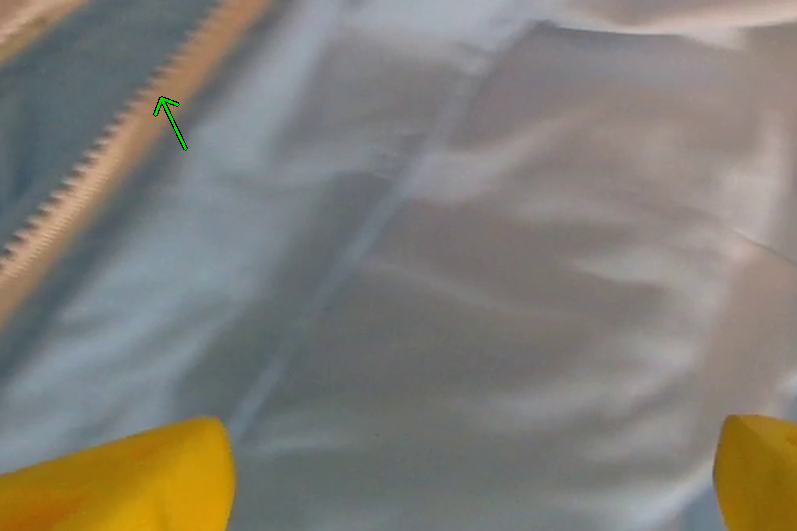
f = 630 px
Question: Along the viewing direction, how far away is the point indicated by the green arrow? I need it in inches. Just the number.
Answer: 6.2

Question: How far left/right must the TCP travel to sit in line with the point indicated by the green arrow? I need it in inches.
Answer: left 3.1

